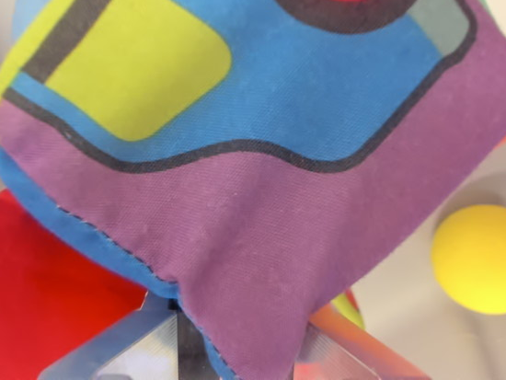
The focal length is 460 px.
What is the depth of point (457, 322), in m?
0.315
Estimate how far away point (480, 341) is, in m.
0.312
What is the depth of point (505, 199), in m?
0.292
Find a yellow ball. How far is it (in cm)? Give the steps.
Location: (482, 258)
Opposite edges: (480, 205), (480, 312)
Size in pixels = 312 - 205 = 107 px
Physical size ≈ 6.0 cm
Depth = focal length * physical size / size in pixels = 460 * 6.0 / 107 = 25.8 cm
